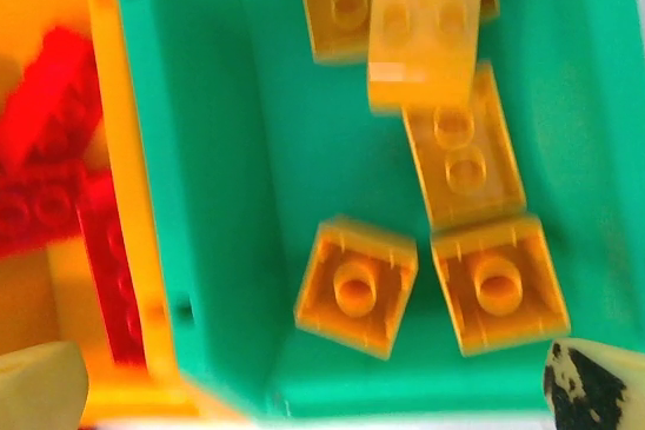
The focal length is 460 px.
(1) If I'm facing the camera, should I look to my right or left of the red lego at (x=48, y=119) to find the yellow-orange lego at (x=360, y=275)?
a: right b: left
Solution: b
(2) Is the strip of image to the left of the red lego at (x=48, y=119) wider than the strip to its right?
a: no b: yes
Solution: a
(3) If we keep only the pixel columns to the left of the yellow-orange lego at (x=360, y=275)'s center, is the orange brick at (x=461, y=151)'s center kept?
a: yes b: no
Solution: b
